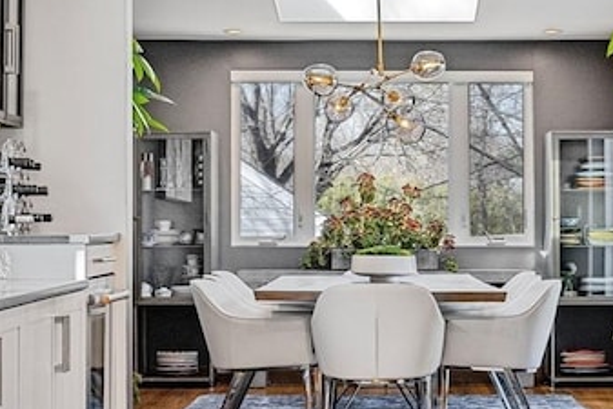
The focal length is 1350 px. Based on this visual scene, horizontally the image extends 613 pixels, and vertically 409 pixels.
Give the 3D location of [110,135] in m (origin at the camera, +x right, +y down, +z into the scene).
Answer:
(-0.77, -0.27, 5.29)

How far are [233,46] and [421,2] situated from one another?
1542 millimetres

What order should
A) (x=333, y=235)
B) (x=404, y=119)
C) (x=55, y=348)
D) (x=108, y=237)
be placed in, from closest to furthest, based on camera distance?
(x=55, y=348) < (x=108, y=237) < (x=404, y=119) < (x=333, y=235)

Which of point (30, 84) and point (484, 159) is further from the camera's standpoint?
point (484, 159)

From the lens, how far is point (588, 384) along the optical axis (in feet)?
28.9

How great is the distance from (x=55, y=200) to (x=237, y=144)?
163 inches

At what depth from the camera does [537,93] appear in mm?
9291

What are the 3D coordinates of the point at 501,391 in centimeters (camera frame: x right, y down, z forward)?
(100, 96, 689)

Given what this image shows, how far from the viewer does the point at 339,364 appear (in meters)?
6.00

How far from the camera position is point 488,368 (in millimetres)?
6290

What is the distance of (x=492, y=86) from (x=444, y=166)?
651 mm

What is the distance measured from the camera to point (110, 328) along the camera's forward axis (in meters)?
5.18

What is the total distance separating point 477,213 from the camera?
9.33m

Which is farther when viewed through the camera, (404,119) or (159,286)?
(159,286)

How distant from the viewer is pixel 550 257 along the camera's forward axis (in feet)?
29.6

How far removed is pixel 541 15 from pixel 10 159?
4401 mm

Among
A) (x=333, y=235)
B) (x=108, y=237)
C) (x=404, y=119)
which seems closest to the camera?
(x=108, y=237)

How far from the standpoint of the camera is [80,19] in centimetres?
532

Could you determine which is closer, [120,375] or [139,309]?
[120,375]

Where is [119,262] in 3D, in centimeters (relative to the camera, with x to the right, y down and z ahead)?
(-72, 22, 526)

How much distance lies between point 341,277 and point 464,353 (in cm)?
170

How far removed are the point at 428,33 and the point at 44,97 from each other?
425cm

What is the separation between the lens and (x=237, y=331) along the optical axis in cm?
633
